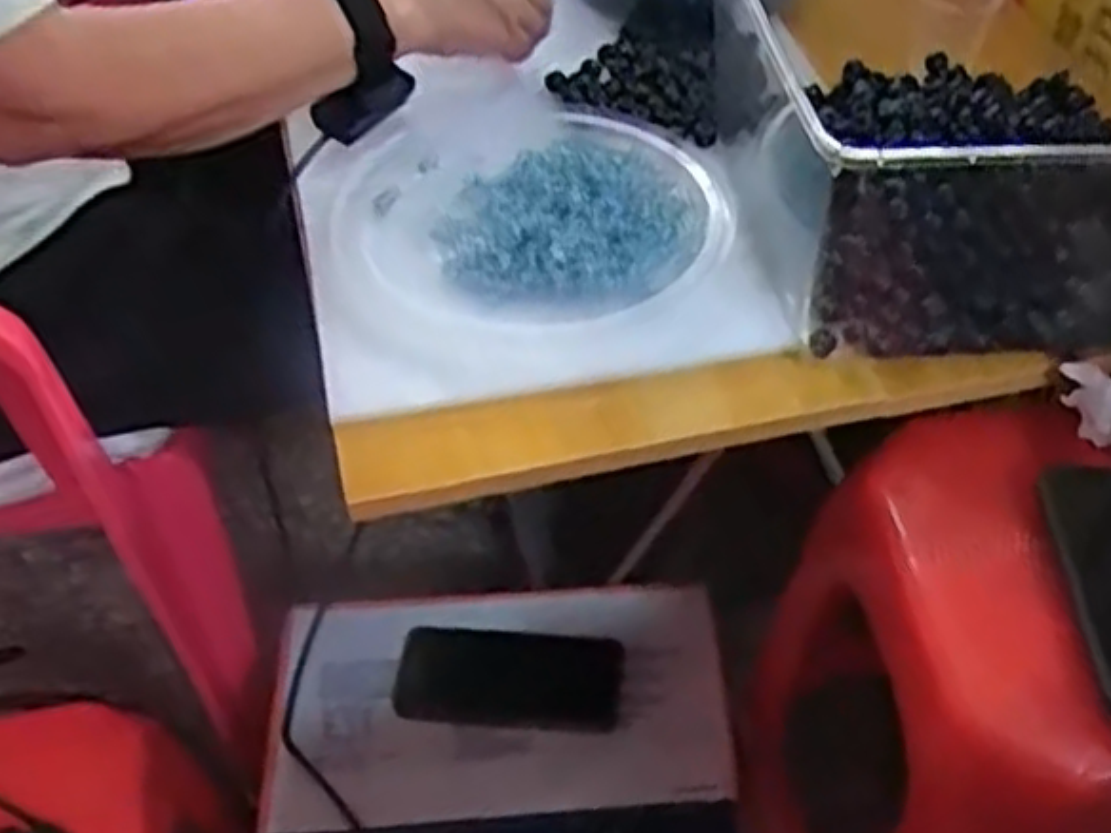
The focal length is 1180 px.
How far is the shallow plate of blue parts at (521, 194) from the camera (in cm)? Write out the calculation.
Endpoints: (356, 207), (728, 207)
Real size ≈ 23.3 cm
Size in pixels = 728 - 356 = 372 px
Distance from the camera = focal length × real size / size in pixels = 1180 × 23.3 / 372 = 73.9 cm
